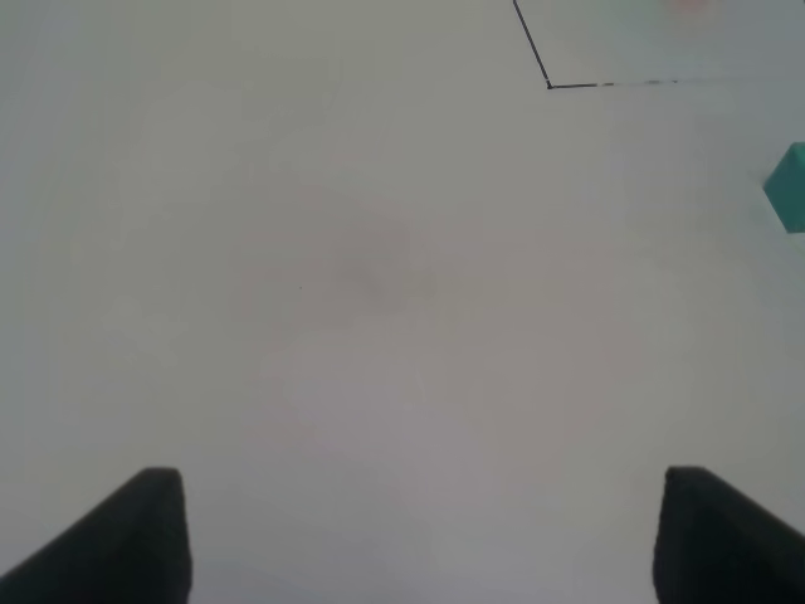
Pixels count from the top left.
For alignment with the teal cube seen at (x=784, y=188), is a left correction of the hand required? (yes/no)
No
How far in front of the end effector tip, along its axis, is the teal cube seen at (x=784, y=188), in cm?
Approximately 35.5 cm.
